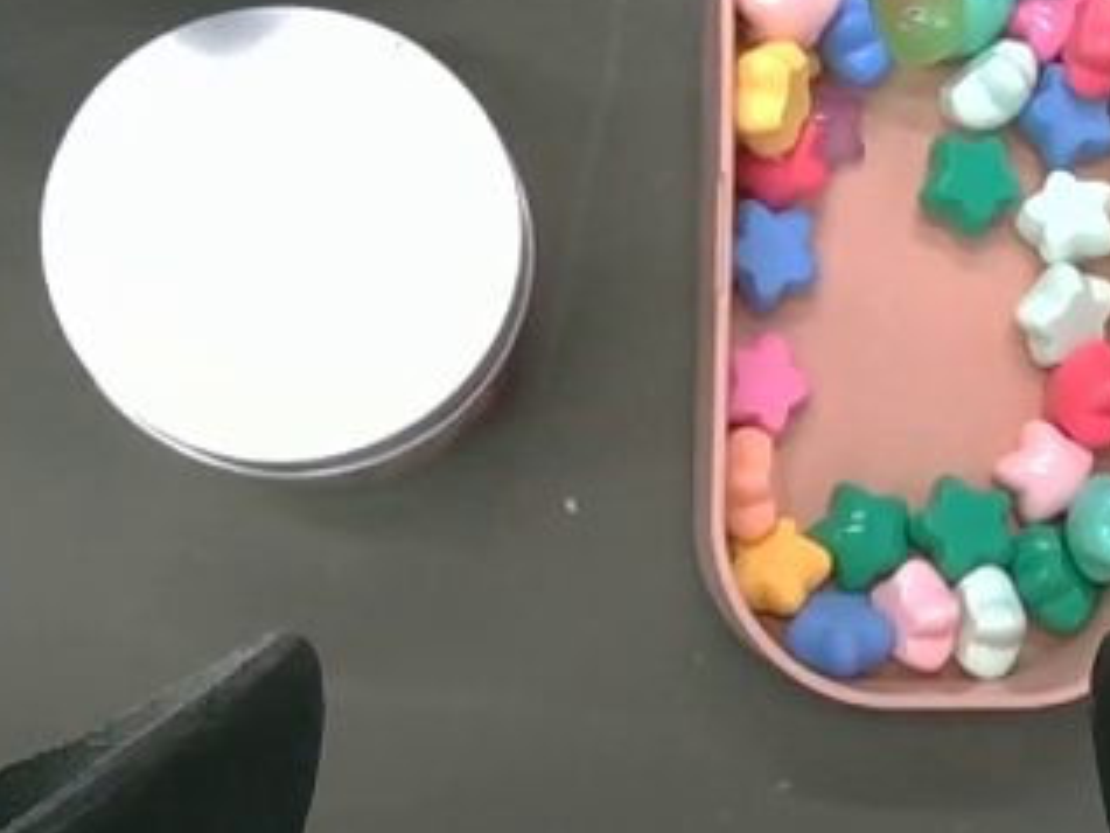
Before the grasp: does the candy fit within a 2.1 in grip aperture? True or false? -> true
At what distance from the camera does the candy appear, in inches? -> 11.9 in
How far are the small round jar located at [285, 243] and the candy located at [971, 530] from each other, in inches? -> 6.1 in
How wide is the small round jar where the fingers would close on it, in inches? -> 3.3 in
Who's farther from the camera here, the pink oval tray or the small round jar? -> the pink oval tray
